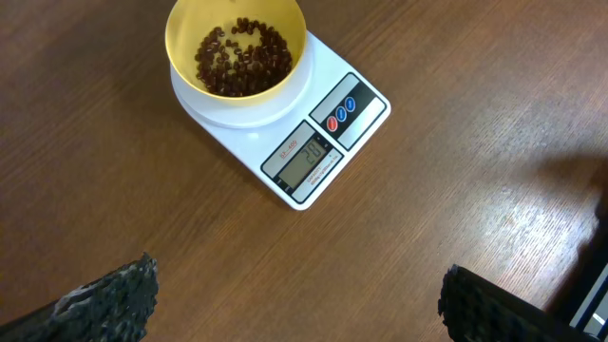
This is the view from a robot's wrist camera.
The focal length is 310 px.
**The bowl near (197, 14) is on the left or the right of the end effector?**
left

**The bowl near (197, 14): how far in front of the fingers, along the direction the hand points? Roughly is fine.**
10 inches

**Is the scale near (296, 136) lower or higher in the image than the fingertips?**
higher

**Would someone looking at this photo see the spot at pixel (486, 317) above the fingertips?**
no

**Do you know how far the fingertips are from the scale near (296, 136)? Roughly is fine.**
9 inches

